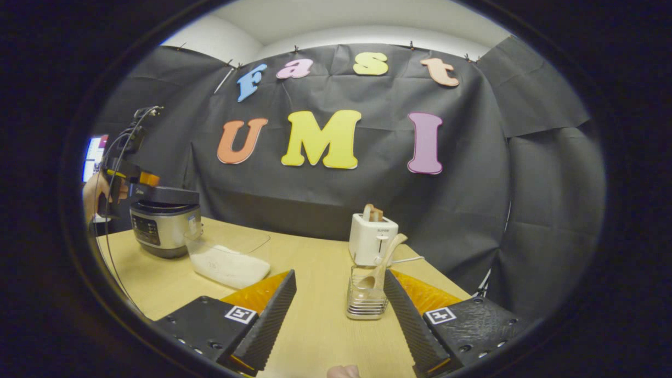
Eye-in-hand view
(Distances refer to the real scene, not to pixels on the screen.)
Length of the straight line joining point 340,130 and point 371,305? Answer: Around 72.6cm, point to point.
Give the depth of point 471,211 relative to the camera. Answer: Estimated at 61.9cm.
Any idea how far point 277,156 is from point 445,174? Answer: Roughly 75.8cm.
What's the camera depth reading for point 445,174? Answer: 67.5cm or so.
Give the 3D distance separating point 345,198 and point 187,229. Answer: About 59.8cm, straight-line.
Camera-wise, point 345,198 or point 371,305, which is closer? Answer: It looks like point 371,305 is nearer.
